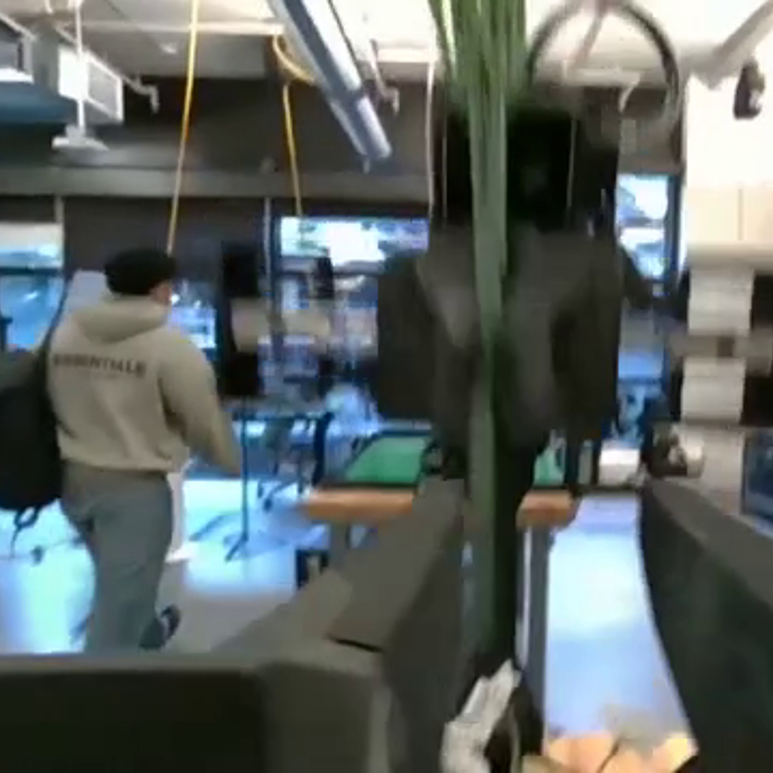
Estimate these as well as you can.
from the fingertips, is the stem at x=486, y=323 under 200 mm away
yes
